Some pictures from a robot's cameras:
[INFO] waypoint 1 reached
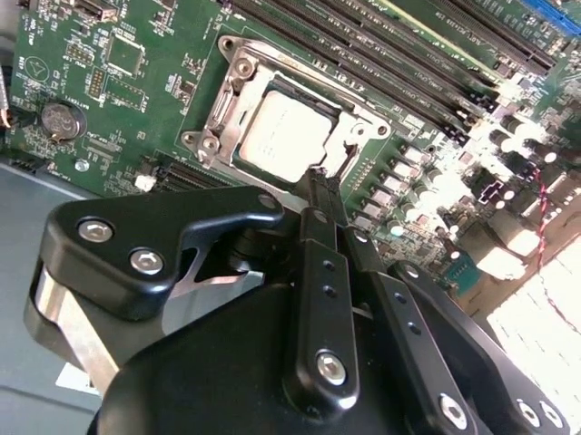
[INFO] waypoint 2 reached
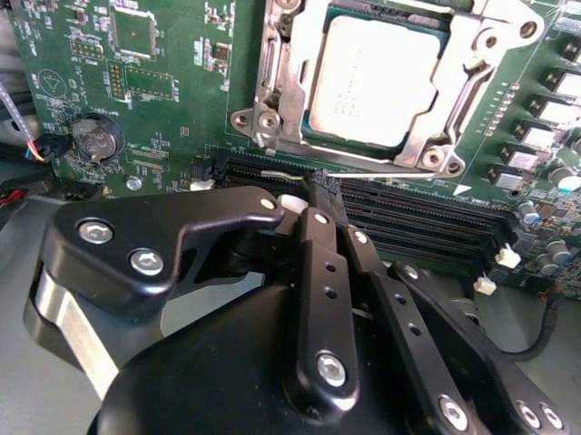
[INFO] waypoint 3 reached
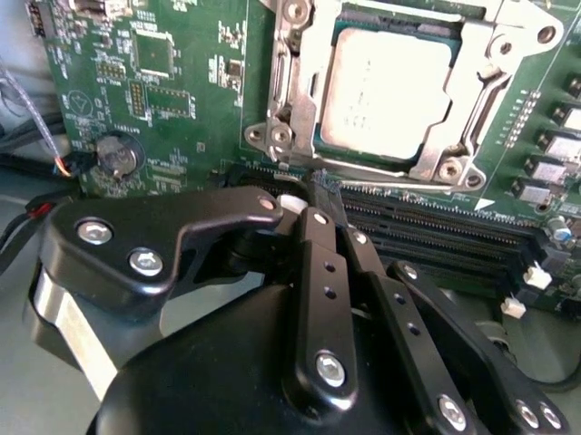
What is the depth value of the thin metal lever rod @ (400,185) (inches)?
6.1
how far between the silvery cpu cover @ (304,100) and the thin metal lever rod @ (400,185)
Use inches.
2.2
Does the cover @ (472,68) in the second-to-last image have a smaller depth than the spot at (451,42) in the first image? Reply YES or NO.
YES.
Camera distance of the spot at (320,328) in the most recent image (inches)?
2.8
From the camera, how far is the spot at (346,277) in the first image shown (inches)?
3.6
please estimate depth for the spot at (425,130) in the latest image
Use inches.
5.3
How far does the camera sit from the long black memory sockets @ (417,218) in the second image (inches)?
6.8
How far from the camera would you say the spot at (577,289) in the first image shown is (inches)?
7.3
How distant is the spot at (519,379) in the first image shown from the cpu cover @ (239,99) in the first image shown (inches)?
6.5
